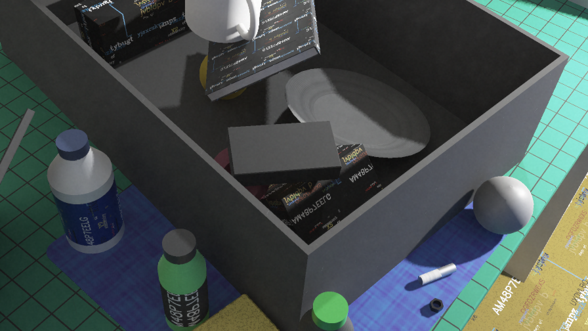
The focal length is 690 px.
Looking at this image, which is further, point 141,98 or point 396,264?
point 396,264

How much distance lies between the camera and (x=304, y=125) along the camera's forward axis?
0.725 metres

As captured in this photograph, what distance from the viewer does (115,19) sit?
2.975 ft

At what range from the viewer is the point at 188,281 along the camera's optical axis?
0.631 metres

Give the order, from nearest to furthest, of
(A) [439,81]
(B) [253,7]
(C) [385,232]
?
(C) [385,232]
(B) [253,7]
(A) [439,81]

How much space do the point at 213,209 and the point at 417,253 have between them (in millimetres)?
251

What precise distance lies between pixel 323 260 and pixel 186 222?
0.208 meters

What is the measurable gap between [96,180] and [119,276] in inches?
4.62

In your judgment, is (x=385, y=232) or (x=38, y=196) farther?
(x=38, y=196)

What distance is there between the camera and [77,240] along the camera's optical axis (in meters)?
0.740

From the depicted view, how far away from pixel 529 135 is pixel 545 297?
86.2 centimetres

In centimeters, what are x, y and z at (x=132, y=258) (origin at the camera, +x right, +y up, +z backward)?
(-17.7, -10.2, -75.4)

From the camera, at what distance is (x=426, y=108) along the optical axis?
36.80 inches

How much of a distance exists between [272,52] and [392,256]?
0.270 metres

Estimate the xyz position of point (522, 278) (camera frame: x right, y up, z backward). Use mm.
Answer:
(528, -260, -1597)

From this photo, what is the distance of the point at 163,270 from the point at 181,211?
0.121m

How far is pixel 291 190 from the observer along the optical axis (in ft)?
2.341

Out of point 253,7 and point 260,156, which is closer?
point 260,156

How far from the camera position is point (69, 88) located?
0.823 meters

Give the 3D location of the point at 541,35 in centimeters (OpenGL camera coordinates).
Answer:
(38.1, 20.0, -106.4)

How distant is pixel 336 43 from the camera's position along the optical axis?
40.03 inches

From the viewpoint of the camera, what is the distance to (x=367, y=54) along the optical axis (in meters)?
1.001

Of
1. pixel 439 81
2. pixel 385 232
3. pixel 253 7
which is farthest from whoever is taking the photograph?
pixel 439 81
